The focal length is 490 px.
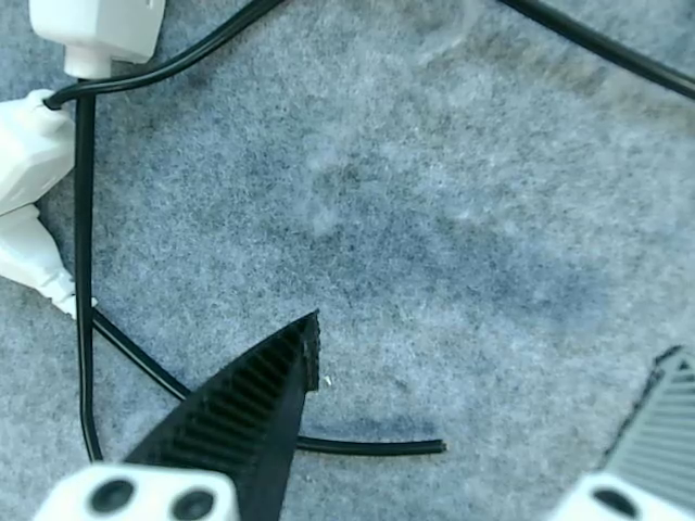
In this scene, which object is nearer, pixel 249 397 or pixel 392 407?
pixel 249 397

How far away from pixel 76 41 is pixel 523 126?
4.76 inches

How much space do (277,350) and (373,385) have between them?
0.170 feet

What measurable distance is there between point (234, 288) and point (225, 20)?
3.42 inches

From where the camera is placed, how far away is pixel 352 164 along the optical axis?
0.507 ft

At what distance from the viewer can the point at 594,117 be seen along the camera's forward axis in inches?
5.35

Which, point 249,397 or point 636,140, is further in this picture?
point 636,140

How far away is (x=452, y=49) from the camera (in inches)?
5.69

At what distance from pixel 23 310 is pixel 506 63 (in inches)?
7.66

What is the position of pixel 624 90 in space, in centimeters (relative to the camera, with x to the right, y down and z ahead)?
(7.6, -4.5, 13.4)

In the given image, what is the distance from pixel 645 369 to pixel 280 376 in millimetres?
102

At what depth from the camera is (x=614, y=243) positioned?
0.451 ft

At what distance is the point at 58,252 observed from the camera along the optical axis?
0.169m

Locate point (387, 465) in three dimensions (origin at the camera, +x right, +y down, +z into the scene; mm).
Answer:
(13, 67, 158)

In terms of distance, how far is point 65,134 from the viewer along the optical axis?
14.4 cm

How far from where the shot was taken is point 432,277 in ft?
0.494

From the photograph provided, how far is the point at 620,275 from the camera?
0.137 meters

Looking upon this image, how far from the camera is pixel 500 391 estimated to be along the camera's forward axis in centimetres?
14.7

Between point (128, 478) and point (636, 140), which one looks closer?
point (128, 478)

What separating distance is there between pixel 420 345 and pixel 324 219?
0.165 ft

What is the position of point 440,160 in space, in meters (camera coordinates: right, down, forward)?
(0.028, -0.029, 0.147)

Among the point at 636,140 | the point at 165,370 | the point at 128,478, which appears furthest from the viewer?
the point at 165,370

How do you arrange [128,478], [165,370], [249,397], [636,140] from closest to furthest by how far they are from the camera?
[128,478] < [249,397] < [636,140] < [165,370]
